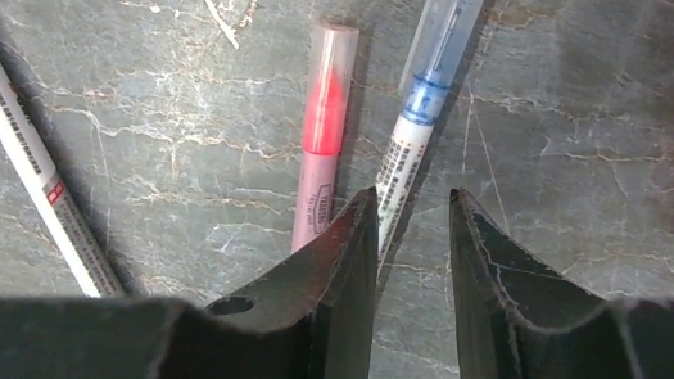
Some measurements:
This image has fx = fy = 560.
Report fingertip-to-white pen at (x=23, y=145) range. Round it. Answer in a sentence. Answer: The white pen at (x=23, y=145) is 13 cm away.
